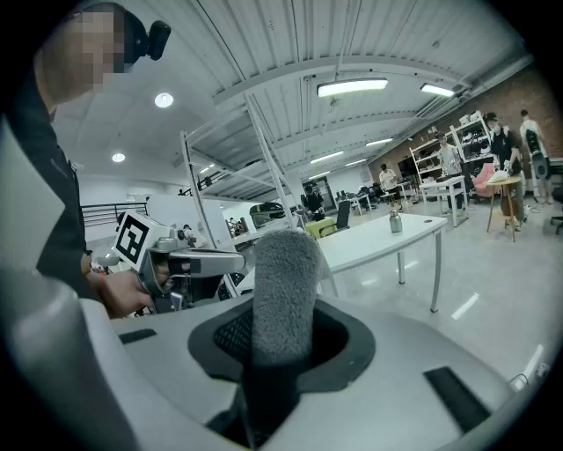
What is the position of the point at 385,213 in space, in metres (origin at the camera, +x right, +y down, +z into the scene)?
(3.447, -0.400, 3.859)

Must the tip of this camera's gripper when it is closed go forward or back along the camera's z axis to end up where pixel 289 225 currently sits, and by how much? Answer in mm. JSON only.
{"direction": "forward", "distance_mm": 657}

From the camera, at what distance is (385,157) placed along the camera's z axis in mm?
4490

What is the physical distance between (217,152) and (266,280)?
4.652 ft

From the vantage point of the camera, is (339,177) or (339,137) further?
(339,177)

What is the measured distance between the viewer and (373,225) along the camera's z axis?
96.9 cm

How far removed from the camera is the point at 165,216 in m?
3.342

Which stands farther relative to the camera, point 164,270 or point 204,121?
point 204,121

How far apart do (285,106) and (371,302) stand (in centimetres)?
312.7

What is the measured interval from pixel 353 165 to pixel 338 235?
575.5cm

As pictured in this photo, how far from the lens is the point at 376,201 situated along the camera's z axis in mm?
5355

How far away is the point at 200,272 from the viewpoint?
0.147m

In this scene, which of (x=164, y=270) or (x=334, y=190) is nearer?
(x=164, y=270)

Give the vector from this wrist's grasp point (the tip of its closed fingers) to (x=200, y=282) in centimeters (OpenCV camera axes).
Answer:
(-12.7, 3.8, 7.6)

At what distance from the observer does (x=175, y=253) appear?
147 millimetres

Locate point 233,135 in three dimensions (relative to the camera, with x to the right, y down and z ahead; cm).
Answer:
(-42.6, -75.9, 95.2)

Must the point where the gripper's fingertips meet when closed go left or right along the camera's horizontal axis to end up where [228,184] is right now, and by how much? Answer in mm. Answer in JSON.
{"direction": "left", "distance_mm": 418}

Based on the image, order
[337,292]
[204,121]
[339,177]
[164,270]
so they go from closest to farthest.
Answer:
[164,270]
[337,292]
[204,121]
[339,177]

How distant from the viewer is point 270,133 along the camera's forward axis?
262.7 centimetres

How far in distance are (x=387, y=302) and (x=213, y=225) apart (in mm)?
4414

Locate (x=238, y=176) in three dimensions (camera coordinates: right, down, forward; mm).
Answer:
(-285, -307, 783)

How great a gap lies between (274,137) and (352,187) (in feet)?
13.974

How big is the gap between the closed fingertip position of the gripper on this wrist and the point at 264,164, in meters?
0.828

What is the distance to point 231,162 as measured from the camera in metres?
1.409

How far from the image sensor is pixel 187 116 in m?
1.275

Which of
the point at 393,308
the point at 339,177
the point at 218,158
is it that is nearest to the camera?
the point at 393,308

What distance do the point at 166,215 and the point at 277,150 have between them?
389.9cm
